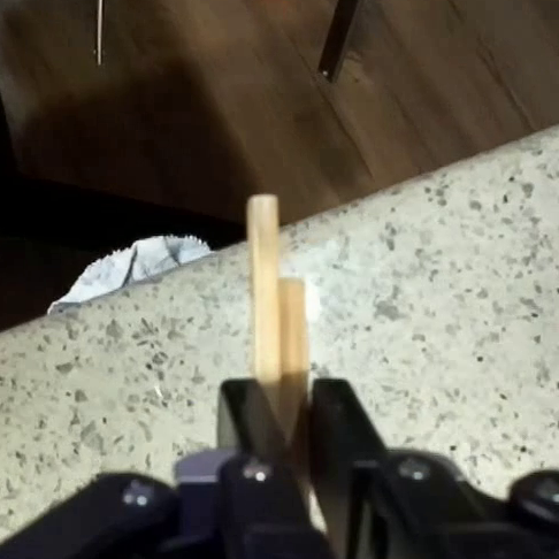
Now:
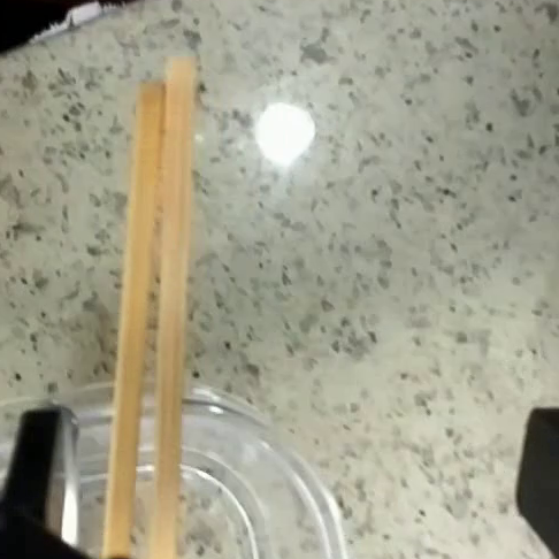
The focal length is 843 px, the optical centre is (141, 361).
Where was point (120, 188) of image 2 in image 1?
[201, 437]
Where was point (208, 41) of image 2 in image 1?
hidden
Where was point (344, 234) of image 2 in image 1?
hidden
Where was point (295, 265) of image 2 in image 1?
hidden
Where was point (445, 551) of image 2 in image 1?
out of view
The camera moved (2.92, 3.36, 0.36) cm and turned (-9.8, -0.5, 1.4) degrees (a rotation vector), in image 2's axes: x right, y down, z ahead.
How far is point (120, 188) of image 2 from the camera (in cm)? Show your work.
Match in image 1: (201, 437)
Lens distortion: small
Without the rotation = (201, 437) rotated by (9.8, 0.5, -1.4) degrees = (208, 291)
Parallax in y = 291 - 188 = 103 px
Pixels from centre = 291 - 361 = -70 px
Depth = (focal length * move down - pixels from centre * move ahead) / parallax = (843 * 3.36 - (-70) * 0.36) / 103 = (2832.48 - (-25.2)) / 103 = 2857.68 / 103 = 27.7 cm
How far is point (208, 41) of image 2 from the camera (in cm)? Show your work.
Match in image 1: hidden, so can't triangulate
Depth by eye ~ 28.4 cm
